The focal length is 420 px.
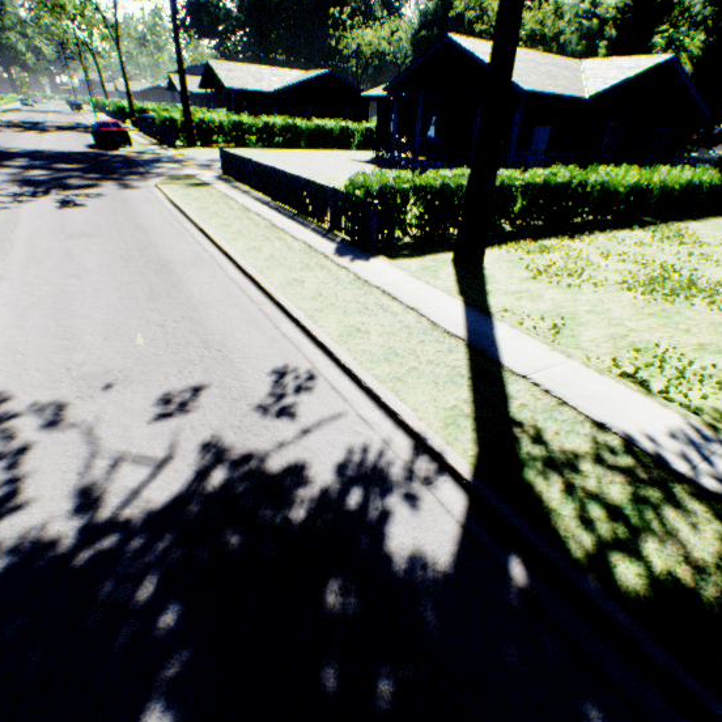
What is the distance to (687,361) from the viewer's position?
22.2 feet

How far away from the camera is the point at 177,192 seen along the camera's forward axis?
680 inches

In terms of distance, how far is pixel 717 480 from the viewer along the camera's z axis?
424 cm

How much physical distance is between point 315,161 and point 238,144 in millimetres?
10995

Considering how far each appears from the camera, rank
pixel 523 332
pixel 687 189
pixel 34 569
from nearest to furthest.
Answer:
pixel 34 569 → pixel 523 332 → pixel 687 189

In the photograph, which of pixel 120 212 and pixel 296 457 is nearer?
pixel 296 457

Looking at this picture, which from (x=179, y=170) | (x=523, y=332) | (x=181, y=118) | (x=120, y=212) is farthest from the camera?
(x=181, y=118)

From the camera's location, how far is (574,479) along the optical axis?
4204 millimetres

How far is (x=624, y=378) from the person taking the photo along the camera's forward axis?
6.16 meters

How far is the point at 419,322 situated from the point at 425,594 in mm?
4976

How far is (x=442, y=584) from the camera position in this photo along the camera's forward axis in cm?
331

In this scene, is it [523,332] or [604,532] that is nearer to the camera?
[604,532]

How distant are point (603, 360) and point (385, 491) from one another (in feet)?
15.1

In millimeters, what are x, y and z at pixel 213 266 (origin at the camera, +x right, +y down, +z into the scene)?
(-3397, -2182, 10042)

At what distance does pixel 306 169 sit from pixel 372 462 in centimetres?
2654

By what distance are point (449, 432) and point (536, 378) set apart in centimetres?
198

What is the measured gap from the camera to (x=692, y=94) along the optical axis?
24.1 meters

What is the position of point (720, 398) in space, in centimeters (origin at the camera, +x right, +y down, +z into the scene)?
(516, 54, 573)

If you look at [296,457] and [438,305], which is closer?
[296,457]

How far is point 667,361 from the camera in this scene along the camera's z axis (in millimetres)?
6612

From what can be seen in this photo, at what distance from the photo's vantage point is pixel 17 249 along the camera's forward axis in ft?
34.2

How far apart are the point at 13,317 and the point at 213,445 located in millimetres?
5099

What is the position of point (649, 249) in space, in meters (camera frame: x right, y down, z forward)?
(9.50, -3.66, 13.45)
